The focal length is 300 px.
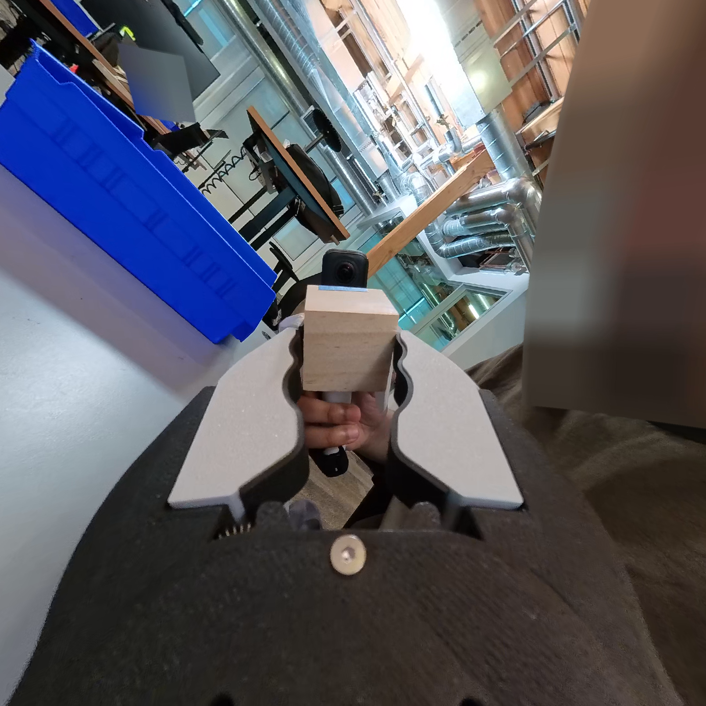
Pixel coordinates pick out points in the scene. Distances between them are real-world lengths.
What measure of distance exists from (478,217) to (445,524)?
134.40 inches

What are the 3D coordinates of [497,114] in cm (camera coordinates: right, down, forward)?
(110.7, -182.8, 226.7)

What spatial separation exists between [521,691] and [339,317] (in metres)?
0.105

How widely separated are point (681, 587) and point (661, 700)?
0.171m

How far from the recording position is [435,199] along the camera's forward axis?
2.861 meters

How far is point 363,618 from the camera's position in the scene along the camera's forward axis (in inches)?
1.70

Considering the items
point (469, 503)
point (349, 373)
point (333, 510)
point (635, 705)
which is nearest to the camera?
point (635, 705)

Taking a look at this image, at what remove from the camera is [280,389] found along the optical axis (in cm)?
9.1

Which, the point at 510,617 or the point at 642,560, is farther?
the point at 642,560

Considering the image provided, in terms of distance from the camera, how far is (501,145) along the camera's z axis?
93.91 inches

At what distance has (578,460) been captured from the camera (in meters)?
0.218

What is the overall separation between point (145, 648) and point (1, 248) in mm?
292

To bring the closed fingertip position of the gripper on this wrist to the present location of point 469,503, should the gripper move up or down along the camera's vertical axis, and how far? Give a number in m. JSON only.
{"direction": "down", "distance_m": 0.041}

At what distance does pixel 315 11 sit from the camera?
3.566m

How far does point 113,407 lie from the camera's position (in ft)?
0.610

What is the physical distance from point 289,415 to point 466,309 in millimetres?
4969

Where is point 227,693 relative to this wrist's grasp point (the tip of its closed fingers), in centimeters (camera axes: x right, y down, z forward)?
(-1.4, 5.2, -10.7)

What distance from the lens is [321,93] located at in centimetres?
445.4

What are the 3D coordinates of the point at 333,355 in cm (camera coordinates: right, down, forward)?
(-0.8, 0.1, 12.8)

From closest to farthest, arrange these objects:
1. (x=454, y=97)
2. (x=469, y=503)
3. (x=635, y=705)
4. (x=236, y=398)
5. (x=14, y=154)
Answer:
(x=635, y=705)
(x=469, y=503)
(x=236, y=398)
(x=14, y=154)
(x=454, y=97)

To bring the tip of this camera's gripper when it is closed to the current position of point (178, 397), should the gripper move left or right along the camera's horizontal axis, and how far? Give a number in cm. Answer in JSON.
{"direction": "left", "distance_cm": 14.2}

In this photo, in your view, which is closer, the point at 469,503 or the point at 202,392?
the point at 469,503

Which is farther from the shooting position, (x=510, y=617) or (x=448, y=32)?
(x=448, y=32)

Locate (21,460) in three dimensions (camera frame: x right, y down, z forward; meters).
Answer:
(-0.144, 0.047, 0.129)

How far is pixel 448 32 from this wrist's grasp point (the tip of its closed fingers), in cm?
289.9

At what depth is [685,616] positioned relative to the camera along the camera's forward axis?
0.137 metres

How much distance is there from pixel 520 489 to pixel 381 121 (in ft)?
17.156
